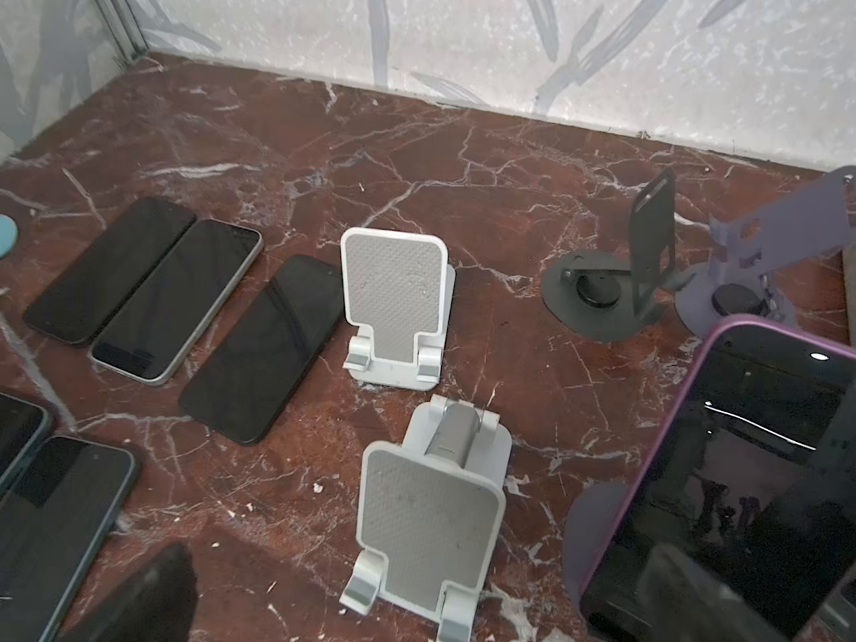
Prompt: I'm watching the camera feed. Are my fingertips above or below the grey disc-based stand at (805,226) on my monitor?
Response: below

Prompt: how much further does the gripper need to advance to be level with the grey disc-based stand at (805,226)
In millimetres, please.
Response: 208 mm

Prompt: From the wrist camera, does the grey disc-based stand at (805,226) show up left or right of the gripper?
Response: right

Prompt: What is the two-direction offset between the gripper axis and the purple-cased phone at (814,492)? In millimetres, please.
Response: right: 135 mm, then down: 34 mm

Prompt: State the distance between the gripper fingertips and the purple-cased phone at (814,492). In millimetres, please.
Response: 148 mm

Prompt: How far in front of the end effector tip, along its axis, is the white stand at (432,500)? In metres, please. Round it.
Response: 0.08 m

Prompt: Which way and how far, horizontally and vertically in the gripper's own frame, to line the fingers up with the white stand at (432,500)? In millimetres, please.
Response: right: 6 mm, then down: 73 mm

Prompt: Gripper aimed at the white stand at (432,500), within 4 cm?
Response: no

